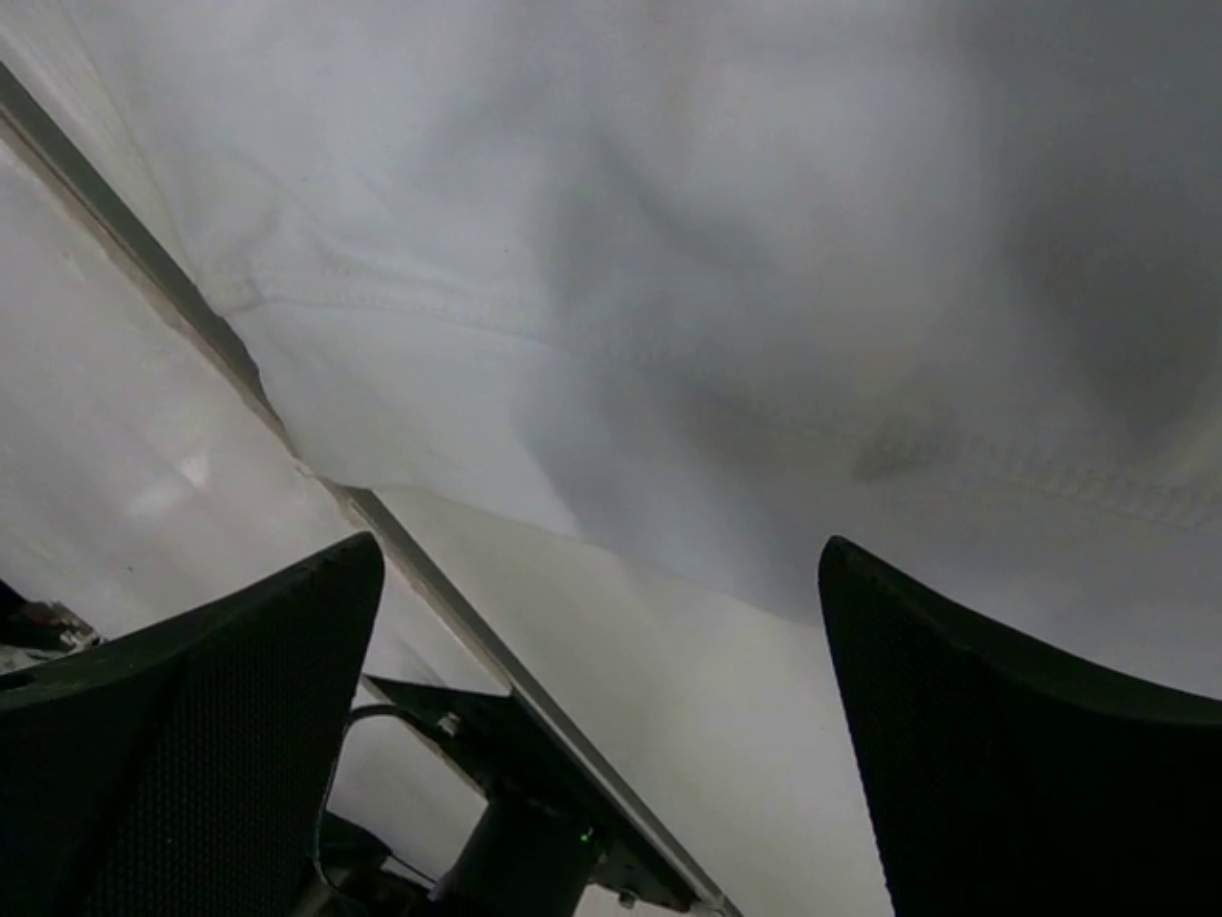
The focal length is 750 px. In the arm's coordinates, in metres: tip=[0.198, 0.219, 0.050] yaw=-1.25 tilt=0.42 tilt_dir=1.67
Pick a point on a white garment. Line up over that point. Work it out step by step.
White garment: at (694, 287)
Going straight down, the gripper lands at: (672, 425)
Gap right in the picture ≈ 0.003 m
Gap up in the picture ≈ 0.038 m
Picture right, in the arm's axes = (cos(yaw), sin(yaw)) = (cos(-1.25), sin(-1.25)) = (0.315, -0.949)
Picture up, in the arm's axes = (-sin(yaw), cos(yaw)) = (0.949, 0.315)
Move = gap right × picture right + gap up × picture up = 0.003 × (0.315, -0.949) + 0.038 × (0.949, 0.315) = (0.037, 0.009) m
Target = tip + move = (0.198, 0.219) + (0.037, 0.009) = (0.235, 0.228) m
Length of the move = √(0.037² + 0.009²) = 0.038 m
Lined up to begin with (within 0.02 m)? 0.038 ≥ 0.02, so no
